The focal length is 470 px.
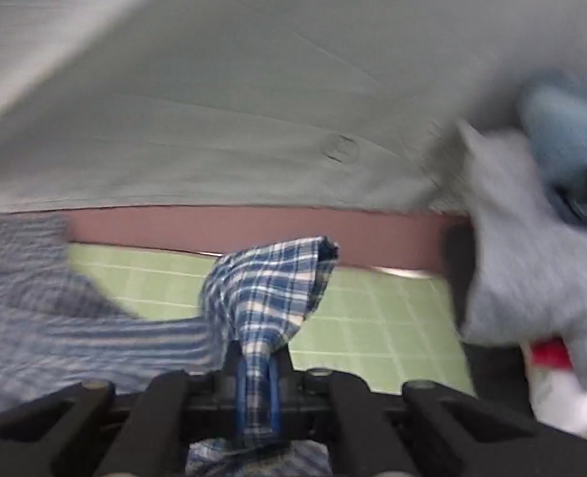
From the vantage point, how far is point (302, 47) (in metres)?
0.405

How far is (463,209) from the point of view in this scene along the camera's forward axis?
0.518 m

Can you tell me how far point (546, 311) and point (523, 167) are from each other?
14.4cm

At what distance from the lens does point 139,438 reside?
0.066 m

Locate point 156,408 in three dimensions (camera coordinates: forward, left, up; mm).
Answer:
(78, 24, -31)

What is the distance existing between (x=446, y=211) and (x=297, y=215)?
173 mm

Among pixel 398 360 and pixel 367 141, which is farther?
pixel 367 141

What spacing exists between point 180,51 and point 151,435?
0.387 m

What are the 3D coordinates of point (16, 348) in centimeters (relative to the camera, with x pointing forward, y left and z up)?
(27.9, 19.3, -7.8)

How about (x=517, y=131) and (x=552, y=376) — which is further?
(x=517, y=131)

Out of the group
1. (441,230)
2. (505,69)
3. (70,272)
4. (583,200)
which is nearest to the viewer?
(583,200)

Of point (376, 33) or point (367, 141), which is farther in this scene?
point (367, 141)

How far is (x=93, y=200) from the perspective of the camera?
44.8 centimetres

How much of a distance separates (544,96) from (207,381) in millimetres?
421

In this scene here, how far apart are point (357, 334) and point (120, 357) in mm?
207

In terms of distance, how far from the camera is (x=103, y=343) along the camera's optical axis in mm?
320

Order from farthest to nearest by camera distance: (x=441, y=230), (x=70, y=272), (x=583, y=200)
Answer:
(x=441, y=230) > (x=70, y=272) > (x=583, y=200)

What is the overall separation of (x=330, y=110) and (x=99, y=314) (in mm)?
286

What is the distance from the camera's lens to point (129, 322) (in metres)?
0.351

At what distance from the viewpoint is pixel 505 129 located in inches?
17.89

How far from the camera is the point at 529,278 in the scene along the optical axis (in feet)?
0.945

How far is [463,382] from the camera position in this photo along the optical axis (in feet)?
1.240

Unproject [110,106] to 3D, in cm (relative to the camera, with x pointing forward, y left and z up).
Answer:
(40.9, 17.4, 12.6)
